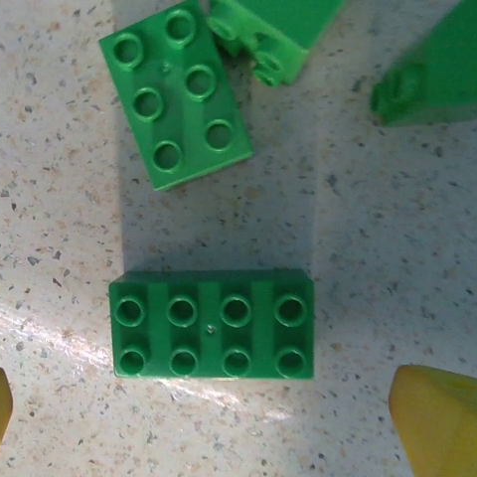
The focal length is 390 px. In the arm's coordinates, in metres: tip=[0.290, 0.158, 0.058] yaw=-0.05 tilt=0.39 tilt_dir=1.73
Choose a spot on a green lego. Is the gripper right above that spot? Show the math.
Green lego: at (224, 325)
Where the gripper would land: (206, 346)
Error right in the picture: about 0.006 m
Error up in the picture: about 0.007 m
Picture right, in the arm's axes = (cos(yaw), sin(yaw)) = (cos(-0.05), sin(-0.05)) = (0.999, -0.050)
Picture up, in the arm's axes = (-sin(yaw), cos(yaw)) = (0.050, 0.999)
Move = error right * picture right + error up * picture up = 0.006 * (0.999, -0.050) + 0.007 * (0.050, 0.999) = (0.006, 0.007) m
New position = tip + move = (0.290, 0.158) + (0.006, 0.007) = (0.296, 0.165) m
Length of the move = sqrt(0.006^2 + 0.007^2) = 0.009 m
Lined up (within 0.02 m)? 0.009 < 0.02, so yes
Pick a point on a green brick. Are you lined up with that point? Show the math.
Green brick: at (451, 79)
Where the gripper would land: (206, 346)
Error right in the picture: about 0.062 m
Error up in the picture: about 0.074 m
Picture right, in the arm's axes = (cos(yaw), sin(yaw)) = (cos(-0.05), sin(-0.05)) = (0.999, -0.050)
Picture up, in the arm's axes = (-sin(yaw), cos(yaw)) = (0.050, 0.999)
Move = error right * picture right + error up * picture up = 0.062 * (0.999, -0.050) + 0.074 * (0.050, 0.999) = (0.066, 0.071) m
New position = tip + move = (0.290, 0.158) + (0.066, 0.071) = (0.356, 0.229) m
Length of the move = sqrt(0.066^2 + 0.071^2) = 0.097 m
Lined up (within 0.02 m)? 0.097 >= 0.02, so no
